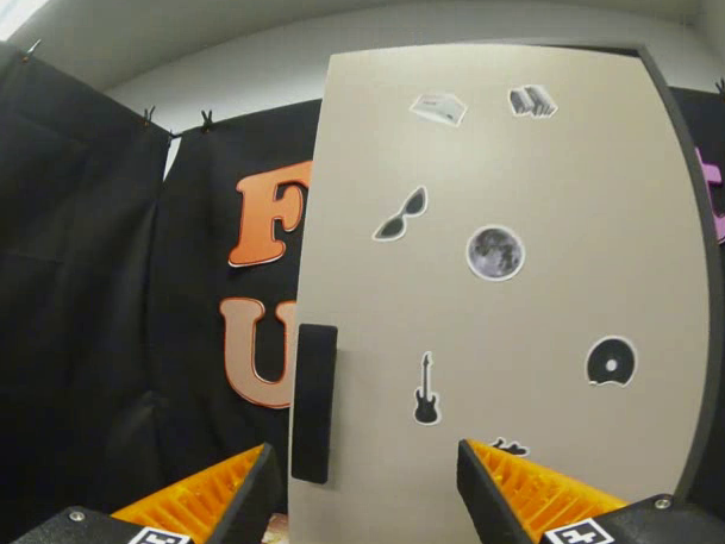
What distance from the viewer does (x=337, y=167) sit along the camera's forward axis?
310 mm

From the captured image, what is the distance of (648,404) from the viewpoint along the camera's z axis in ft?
0.607

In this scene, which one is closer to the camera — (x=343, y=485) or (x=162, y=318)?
(x=343, y=485)

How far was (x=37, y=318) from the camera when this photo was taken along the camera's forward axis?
0.752 meters

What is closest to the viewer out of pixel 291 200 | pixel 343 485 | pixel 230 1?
pixel 343 485

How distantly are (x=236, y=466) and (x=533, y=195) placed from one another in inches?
10.14

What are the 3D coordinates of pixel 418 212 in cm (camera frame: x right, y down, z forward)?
(4.2, -5.0, 27.8)

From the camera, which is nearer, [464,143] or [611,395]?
[611,395]

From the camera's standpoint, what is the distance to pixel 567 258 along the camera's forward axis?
9.09 inches

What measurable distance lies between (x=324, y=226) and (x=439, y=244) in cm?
9.4

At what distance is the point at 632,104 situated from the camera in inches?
9.02

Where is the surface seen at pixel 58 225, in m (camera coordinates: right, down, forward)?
(-0.869, -0.153, 0.830)

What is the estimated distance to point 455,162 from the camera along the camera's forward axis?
0.277 metres

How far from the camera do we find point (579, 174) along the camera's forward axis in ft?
0.783

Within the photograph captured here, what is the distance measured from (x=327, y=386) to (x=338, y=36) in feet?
6.581

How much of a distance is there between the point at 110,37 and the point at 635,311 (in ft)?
9.036

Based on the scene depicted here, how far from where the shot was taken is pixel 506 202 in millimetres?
255

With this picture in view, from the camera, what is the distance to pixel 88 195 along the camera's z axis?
3.006 ft

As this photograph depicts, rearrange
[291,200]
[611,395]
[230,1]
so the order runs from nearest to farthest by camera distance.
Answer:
[611,395] → [291,200] → [230,1]

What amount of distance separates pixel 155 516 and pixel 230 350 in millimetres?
794

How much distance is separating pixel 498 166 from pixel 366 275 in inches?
5.40

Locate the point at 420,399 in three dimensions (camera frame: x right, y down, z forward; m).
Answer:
(0.040, 0.099, 0.247)

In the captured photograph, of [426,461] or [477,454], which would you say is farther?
[426,461]
